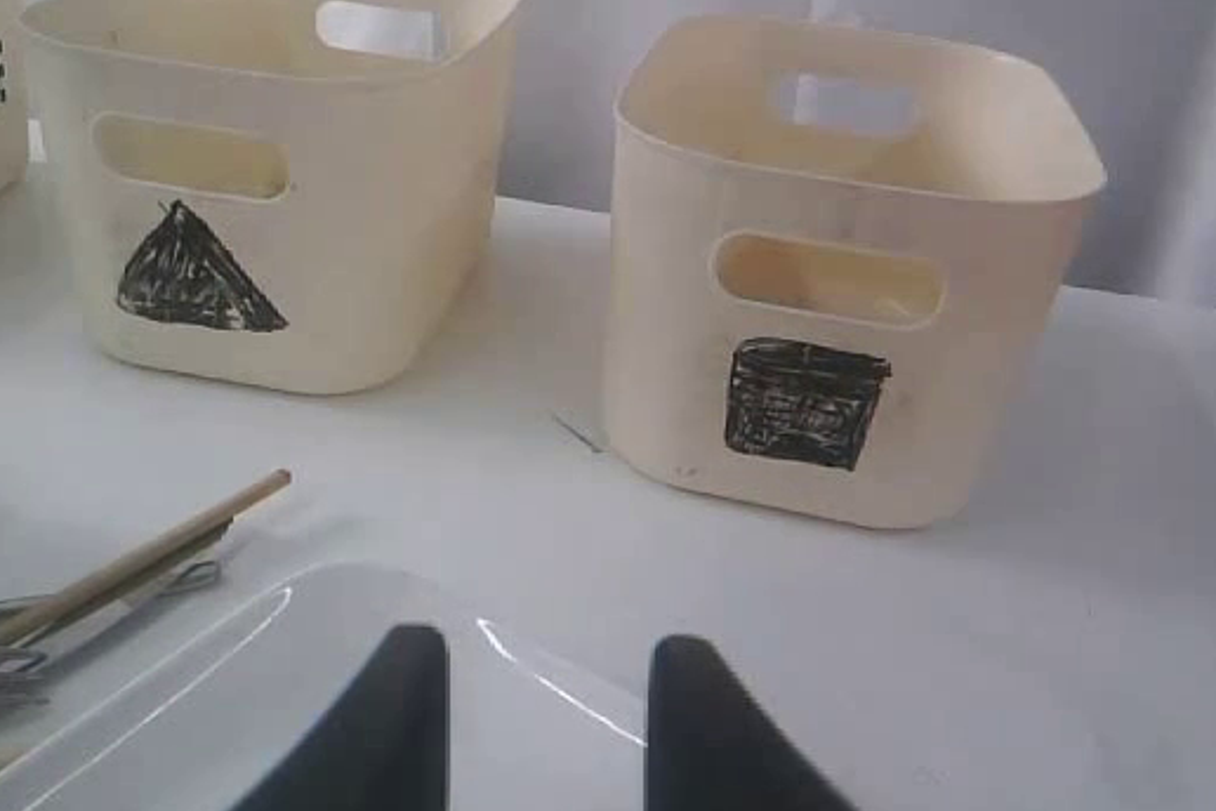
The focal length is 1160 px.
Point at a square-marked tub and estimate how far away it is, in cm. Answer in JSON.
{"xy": [837, 189], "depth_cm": 34.9}
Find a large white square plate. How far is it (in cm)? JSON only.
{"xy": [203, 706], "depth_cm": 33.4}
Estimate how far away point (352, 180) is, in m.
0.420
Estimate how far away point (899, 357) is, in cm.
38.1
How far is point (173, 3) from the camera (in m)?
0.539
